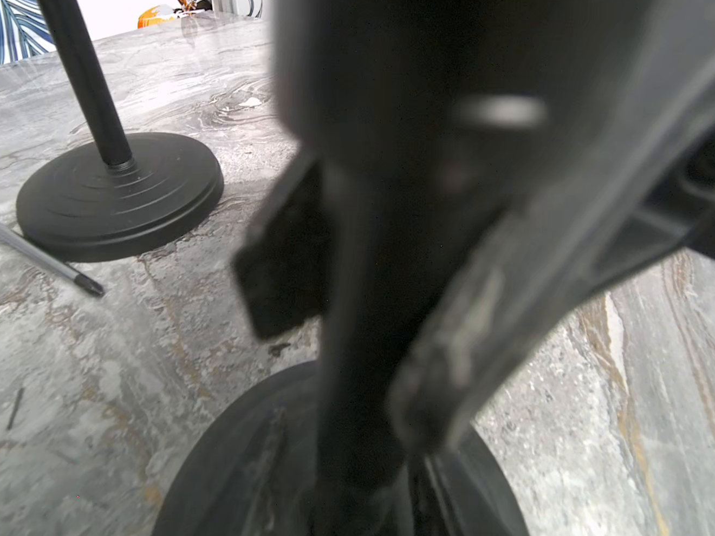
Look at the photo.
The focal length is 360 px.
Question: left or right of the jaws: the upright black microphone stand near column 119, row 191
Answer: Left.

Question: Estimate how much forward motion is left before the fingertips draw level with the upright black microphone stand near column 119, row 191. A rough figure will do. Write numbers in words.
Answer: Thirteen centimetres.

